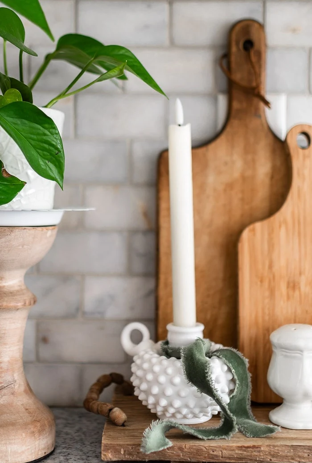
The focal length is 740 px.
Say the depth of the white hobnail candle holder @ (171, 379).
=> 27.3 inches
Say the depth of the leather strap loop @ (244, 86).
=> 32.6 inches
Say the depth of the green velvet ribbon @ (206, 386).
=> 26.5 inches
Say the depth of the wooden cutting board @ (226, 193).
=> 33.0 inches
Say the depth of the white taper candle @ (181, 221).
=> 28.8 inches
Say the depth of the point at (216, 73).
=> 33.4 inches
